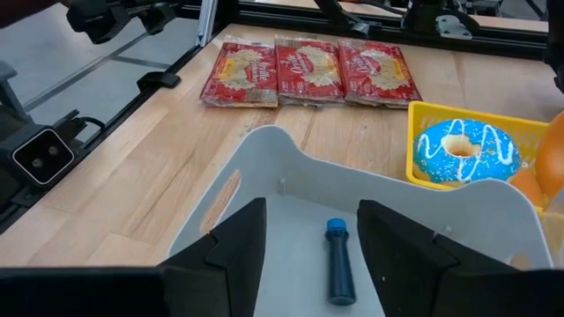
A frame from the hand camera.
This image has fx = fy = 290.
- the spot at pixel column 248, row 283 vs the slim blue marker-like stick seen at column 339, row 262 farther: the slim blue marker-like stick seen at column 339, row 262
- range to the spot at pixel column 520, row 62: 45.2 centimeters
- the spot at pixel column 3, row 167 depth from viewpoint: 25.2 centimeters
- the slim blue marker-like stick seen at column 339, row 262 → the spot at pixel column 328, row 218 length: 4.4 centimeters
- the spot at pixel column 328, row 218 distance from viewpoint: 25.5 centimeters
